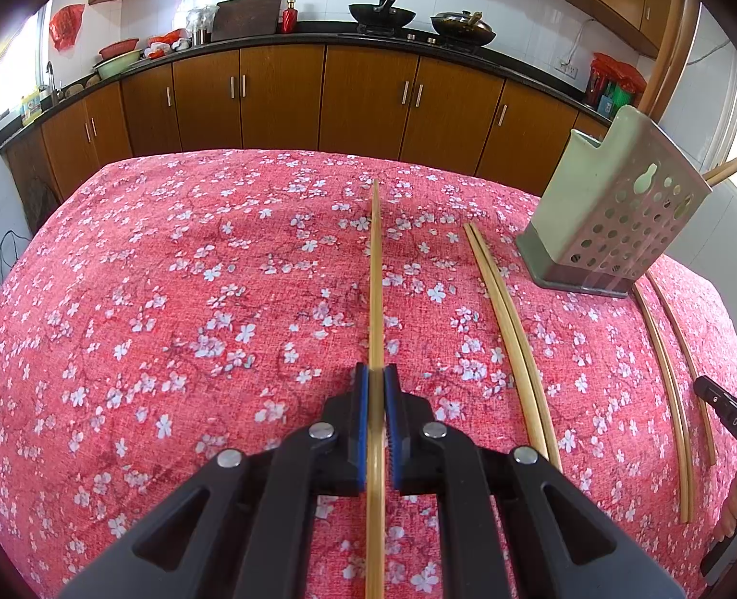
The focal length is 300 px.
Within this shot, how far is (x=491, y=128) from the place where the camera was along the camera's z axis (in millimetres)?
1092

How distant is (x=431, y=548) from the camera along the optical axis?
0.273ft

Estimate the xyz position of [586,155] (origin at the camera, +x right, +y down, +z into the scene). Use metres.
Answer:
(0.135, -0.090, 0.129)

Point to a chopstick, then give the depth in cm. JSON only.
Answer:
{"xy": [375, 276], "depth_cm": 16.5}

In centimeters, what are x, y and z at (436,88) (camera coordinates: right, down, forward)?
(28.3, -88.7, 98.3)

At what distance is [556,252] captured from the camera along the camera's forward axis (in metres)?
0.171

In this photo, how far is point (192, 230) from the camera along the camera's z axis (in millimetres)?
174

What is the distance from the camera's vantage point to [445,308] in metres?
0.161

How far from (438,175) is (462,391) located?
0.709 feet

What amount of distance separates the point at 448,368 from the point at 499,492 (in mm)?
77

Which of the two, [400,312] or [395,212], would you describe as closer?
[400,312]

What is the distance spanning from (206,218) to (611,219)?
27.7cm

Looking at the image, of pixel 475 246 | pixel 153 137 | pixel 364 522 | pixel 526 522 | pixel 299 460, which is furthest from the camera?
pixel 153 137

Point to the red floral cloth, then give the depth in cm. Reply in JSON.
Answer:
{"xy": [181, 301], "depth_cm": 13.9}

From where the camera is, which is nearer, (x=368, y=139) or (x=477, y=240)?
(x=477, y=240)

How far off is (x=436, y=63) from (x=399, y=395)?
129.9cm

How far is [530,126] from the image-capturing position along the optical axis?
104.5 cm

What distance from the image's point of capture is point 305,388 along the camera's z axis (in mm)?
121

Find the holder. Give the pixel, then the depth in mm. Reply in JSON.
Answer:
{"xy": [609, 214], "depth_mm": 134}

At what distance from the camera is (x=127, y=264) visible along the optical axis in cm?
14.8
